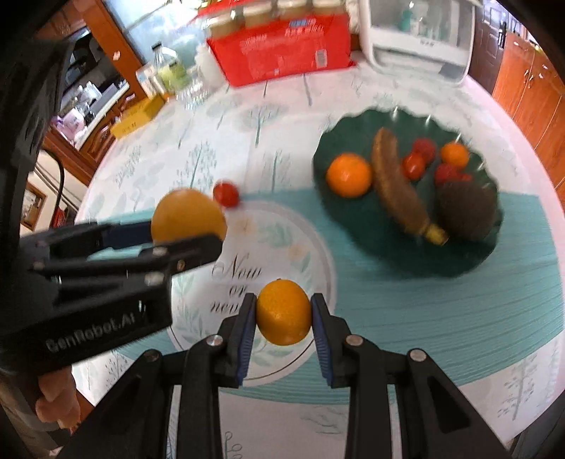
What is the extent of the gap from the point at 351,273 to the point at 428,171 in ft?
0.526

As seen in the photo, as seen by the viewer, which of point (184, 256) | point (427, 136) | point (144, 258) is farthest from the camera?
point (427, 136)

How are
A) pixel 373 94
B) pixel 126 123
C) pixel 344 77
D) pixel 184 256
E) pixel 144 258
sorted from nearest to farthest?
pixel 144 258, pixel 184 256, pixel 373 94, pixel 344 77, pixel 126 123

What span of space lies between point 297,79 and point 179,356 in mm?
487

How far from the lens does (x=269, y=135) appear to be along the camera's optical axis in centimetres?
29.6

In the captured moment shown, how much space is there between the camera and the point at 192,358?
0.065 m

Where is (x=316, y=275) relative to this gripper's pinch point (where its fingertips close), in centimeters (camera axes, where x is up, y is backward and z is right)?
(0.5, -7.5, 3.0)

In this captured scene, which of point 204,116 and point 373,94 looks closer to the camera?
point 373,94

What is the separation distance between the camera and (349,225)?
0.624 ft

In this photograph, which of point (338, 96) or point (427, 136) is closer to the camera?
point (427, 136)

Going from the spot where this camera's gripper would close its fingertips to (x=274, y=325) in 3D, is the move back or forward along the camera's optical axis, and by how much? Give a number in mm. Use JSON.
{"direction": "back", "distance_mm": 27}

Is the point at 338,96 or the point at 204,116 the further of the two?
the point at 204,116

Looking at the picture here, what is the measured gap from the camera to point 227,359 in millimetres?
70

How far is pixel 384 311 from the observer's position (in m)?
0.177

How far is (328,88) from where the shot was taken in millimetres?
323

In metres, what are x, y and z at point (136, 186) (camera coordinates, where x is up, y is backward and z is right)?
(0.109, -0.335, -0.282)

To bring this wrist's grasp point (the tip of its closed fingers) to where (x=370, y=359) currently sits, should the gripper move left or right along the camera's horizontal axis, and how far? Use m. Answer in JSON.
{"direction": "right", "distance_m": 0.030}

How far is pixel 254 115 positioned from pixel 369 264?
12.02 inches

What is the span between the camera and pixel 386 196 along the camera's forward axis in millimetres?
181

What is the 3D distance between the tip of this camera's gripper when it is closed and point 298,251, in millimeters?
94

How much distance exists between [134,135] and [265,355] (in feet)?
2.087

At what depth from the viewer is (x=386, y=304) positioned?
179 millimetres

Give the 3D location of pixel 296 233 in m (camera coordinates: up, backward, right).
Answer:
(0.010, -0.226, 0.014)

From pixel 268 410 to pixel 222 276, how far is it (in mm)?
150

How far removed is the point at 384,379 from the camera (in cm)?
5.4

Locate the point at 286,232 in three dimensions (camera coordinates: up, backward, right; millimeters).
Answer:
(11, -229, 3)

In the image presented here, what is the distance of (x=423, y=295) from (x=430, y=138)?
0.212 m
